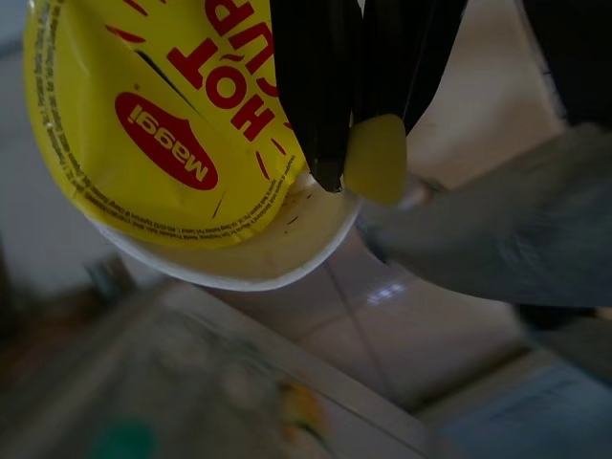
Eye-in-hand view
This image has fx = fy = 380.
### Give me the range from the camera to the yellow-lidded Maggi noodle cup seen at (182, 143).
Around 10.7 centimetres.

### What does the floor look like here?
It looks like a pale, tiled floor with a slight shine.

### Let me know the depth of the spot at (162, 232).
Around 10.5 centimetres.

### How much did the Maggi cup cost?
I can't tell its price from the photo.

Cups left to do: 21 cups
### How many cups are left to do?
21 cups

### Please tell me the depth of the spot at (541, 284) as seen from the camera.
Around 22.6 centimetres.

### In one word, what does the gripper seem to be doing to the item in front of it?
Opening

